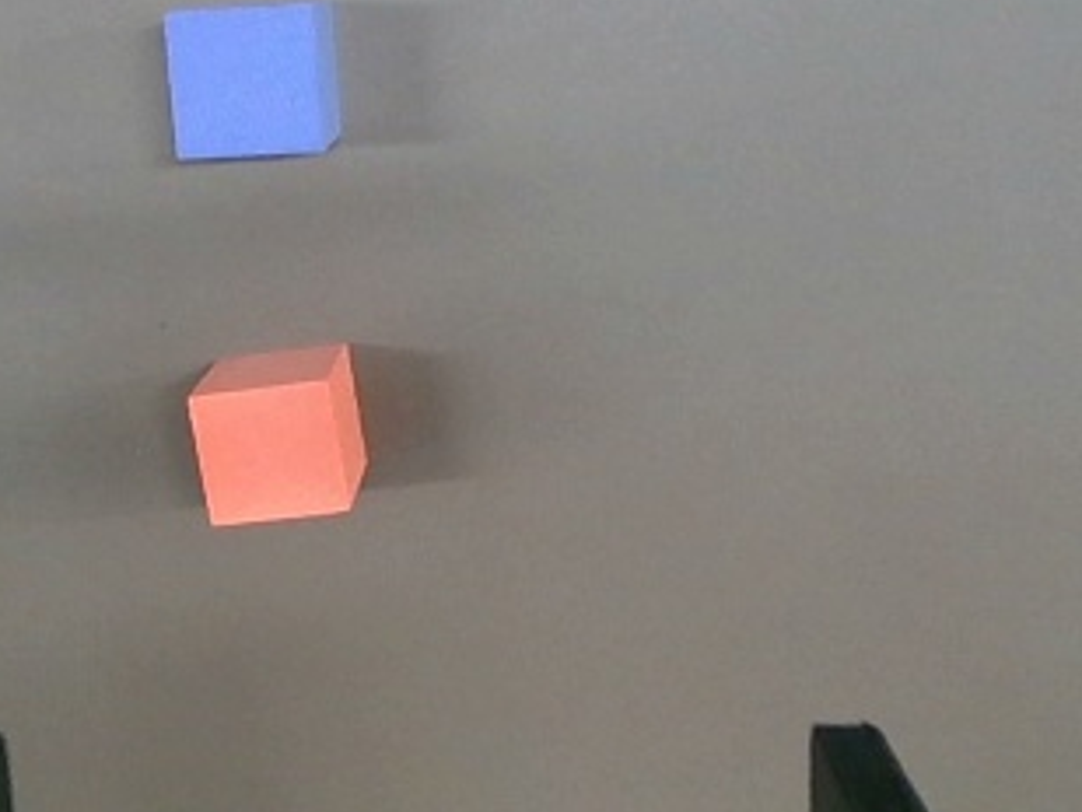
(1) Is the blue block at <250, 68>'s width under 4 centimetres? Write 1 for yes and 0 for no.
Solution: 0
(2) Estimate the distance that separates the orange block at <271, 411> and the blue block at <250, 68>. Answer in cm. Say it as you would aloud.
Solution: Fourteen centimetres
(3) From this vantage point, how far off is the orange block at <271, 411>, in cm? Say it as you would aloud.
Solution: Fifty-seven centimetres
(4) Depth estimate for the blue block at <250, 68>, please. Answer in cm. Say it as you would aloud.
Solution: Fifty-five centimetres
